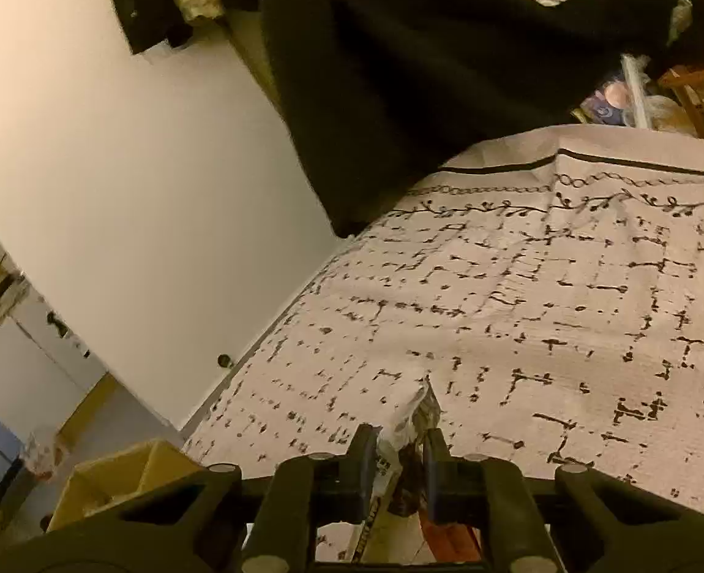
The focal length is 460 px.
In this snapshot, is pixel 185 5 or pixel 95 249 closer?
pixel 185 5

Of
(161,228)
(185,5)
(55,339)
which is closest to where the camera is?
(185,5)

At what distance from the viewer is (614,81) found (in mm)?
411

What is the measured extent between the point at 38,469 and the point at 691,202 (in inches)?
102.71

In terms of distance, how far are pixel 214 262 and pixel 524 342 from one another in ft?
4.015

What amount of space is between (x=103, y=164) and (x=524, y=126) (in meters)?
1.174

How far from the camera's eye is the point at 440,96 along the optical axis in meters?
0.386

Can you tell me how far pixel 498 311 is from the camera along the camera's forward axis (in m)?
0.285

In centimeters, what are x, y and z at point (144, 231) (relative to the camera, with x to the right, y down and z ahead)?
(-60.3, -16.5, 122.3)

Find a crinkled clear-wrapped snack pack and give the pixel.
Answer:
(408, 431)

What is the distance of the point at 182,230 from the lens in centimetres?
129.0

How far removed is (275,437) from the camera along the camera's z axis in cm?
34.4

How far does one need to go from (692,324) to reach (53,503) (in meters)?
2.357

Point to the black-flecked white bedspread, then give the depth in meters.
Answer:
[634, 320], 0.216 meters

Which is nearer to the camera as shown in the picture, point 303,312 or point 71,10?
point 303,312

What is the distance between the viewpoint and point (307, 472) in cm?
8.7

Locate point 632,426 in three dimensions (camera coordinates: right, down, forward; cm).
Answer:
(13.1, 6.4, 17.8)

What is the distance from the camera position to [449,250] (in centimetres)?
37.4

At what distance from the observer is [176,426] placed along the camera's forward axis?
129.6 centimetres
